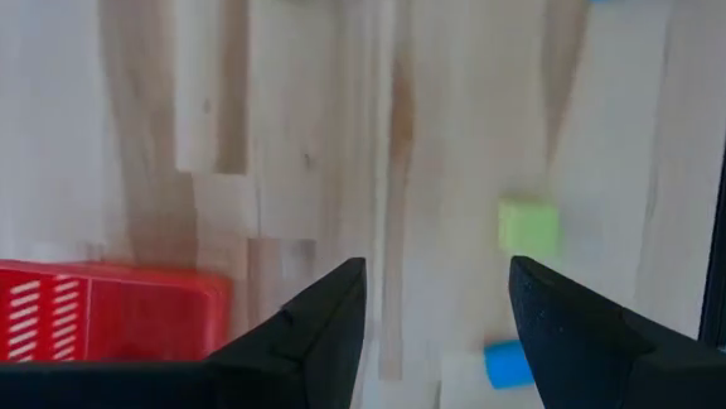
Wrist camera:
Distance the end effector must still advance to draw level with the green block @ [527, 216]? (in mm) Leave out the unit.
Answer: 158
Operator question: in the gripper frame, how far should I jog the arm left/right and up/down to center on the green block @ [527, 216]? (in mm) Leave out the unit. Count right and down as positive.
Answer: (70, 43)
